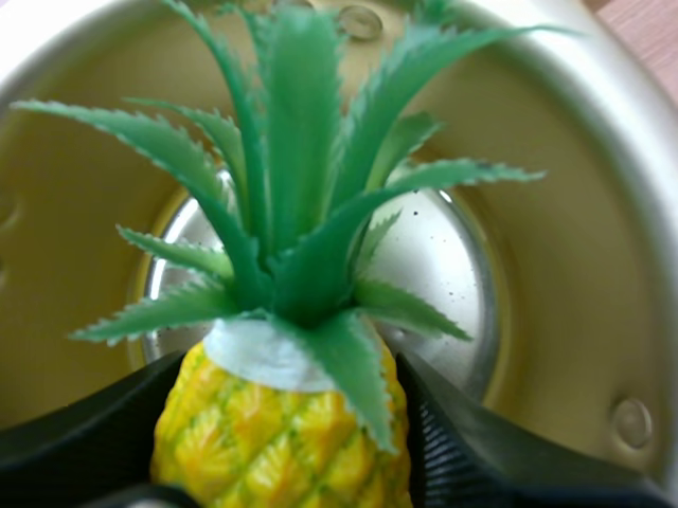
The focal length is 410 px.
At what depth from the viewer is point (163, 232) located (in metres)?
0.141

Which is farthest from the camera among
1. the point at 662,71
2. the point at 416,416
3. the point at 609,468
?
the point at 662,71

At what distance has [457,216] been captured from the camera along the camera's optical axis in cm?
13.2

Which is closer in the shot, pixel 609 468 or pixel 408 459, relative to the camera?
pixel 609 468

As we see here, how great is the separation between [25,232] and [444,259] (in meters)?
0.119

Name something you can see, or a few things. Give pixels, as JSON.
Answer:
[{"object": "pineapple", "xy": [270, 423]}, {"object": "pot", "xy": [593, 265]}]

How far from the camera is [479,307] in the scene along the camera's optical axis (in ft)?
0.428

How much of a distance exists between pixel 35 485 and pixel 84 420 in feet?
0.042

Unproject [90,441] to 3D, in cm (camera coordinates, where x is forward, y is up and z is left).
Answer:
(7.3, -3.3, 4.5)

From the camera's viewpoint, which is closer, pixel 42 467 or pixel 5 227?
pixel 42 467

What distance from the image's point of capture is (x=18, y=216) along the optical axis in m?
0.103

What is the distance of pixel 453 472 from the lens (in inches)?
2.71

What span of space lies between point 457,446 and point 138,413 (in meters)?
0.065

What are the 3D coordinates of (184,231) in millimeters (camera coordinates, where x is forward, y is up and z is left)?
(140, 9, 54)

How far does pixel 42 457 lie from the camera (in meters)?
0.063

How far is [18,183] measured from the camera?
10.0cm

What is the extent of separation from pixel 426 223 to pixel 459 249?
0.52 inches

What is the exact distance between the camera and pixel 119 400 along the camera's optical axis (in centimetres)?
8.2
